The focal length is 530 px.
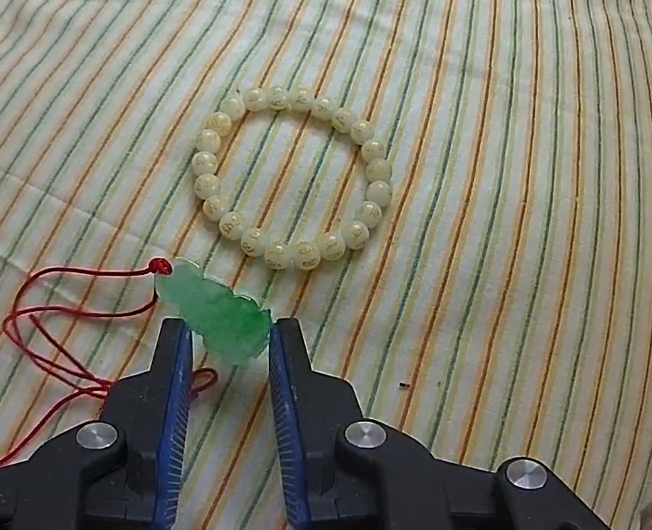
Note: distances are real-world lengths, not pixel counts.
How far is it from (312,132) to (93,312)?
0.085m

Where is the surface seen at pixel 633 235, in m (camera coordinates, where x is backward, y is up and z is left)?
(-0.157, 0.006, -0.105)

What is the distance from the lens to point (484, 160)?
0.162 metres

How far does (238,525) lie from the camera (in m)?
0.121

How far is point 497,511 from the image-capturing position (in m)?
0.073

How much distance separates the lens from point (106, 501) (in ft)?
0.220

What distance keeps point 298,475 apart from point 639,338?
12.3 cm

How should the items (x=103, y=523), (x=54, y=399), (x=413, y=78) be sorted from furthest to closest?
(x=413, y=78) > (x=54, y=399) > (x=103, y=523)

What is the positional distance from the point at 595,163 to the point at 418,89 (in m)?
0.068

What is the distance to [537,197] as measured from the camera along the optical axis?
0.521 feet

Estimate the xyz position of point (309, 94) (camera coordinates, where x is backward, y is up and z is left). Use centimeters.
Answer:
(-16.2, 5.4, 0.4)

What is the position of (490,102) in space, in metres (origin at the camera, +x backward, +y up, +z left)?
(-0.172, 0.054, -0.059)

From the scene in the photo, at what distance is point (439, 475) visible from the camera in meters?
0.076

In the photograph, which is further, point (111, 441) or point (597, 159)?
point (597, 159)

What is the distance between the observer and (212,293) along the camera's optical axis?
0.409 feet

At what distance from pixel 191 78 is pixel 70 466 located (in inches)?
5.32

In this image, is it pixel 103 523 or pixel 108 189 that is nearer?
pixel 103 523

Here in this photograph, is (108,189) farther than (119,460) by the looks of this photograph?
Yes

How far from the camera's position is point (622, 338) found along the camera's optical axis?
0.145 metres

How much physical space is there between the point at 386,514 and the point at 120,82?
0.511 feet

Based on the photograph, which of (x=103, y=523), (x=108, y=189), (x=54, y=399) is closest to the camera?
(x=103, y=523)

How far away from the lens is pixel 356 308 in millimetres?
143

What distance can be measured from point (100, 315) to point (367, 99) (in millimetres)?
107
